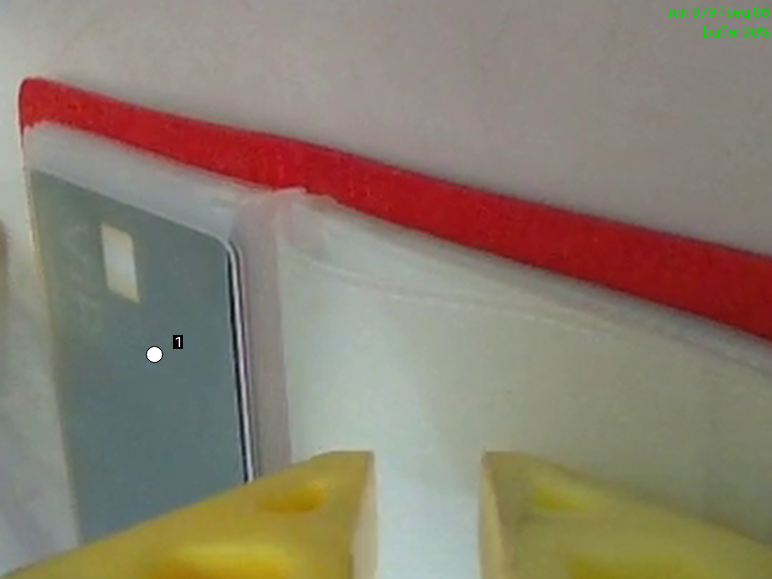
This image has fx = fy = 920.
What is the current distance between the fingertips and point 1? 0.066 m.
